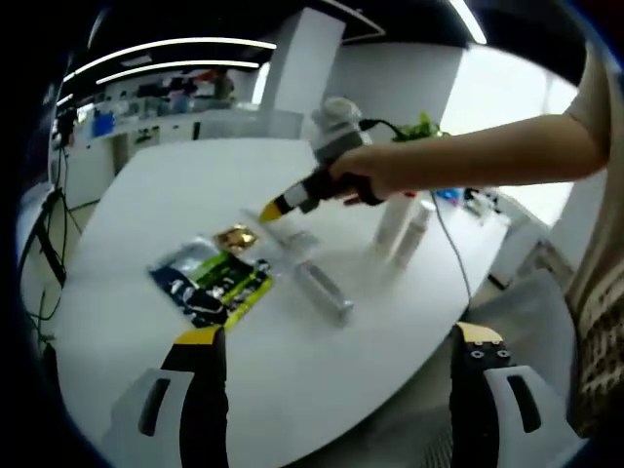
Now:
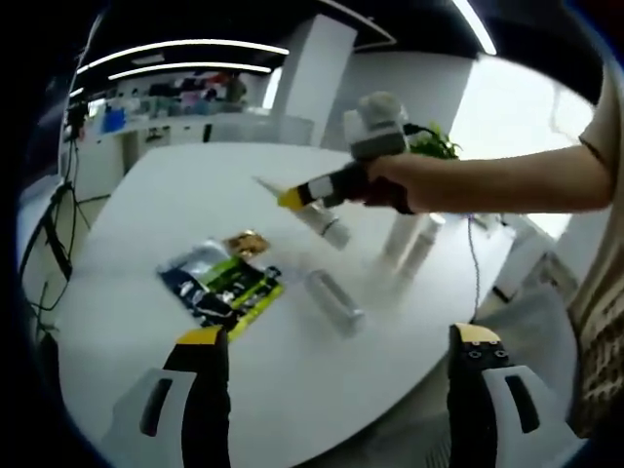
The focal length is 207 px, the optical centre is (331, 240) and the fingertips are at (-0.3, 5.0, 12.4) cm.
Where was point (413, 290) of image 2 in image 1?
[406, 278]
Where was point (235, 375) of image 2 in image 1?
[230, 374]
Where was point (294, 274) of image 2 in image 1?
[283, 266]
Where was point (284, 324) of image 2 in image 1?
[275, 317]
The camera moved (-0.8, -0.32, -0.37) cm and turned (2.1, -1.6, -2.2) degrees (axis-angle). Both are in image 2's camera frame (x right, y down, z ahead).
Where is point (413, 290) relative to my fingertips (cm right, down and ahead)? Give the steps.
In image 1: (406, 278)
Lens distortion: small
Corrected for the turn = (406, 278) rotated by (-2.1, 1.6, 2.2) degrees = (412, 289)
Disparity in x = 412 - 413 = -1 px, too small to triangulate
Depth ≈ 33.5 cm
Right of the camera ≈ 14.4 cm
Down from the camera ≈ 8.7 cm
From the fingertips = (right, down, depth) - fingertips = (14.4, 8.7, 33.5) - (-0.3, 5.0, 12.4) = (14.7, 3.7, 21.1) cm
If I closed now, would that point be between the fingertips? no
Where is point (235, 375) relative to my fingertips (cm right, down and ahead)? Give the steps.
In image 1: (230, 374)
Lens distortion: too large to triangulate
Depth ≈ 15.4 cm
Right of the camera ≈ -9.4 cm
Down from the camera ≈ 13.2 cm
From the fingertips = (right, down, depth) - fingertips = (-9.4, 13.2, 15.4) - (-0.3, 5.0, 12.4) = (-9.1, 8.2, 3.0) cm
If I closed now, would that point be between the fingertips? no
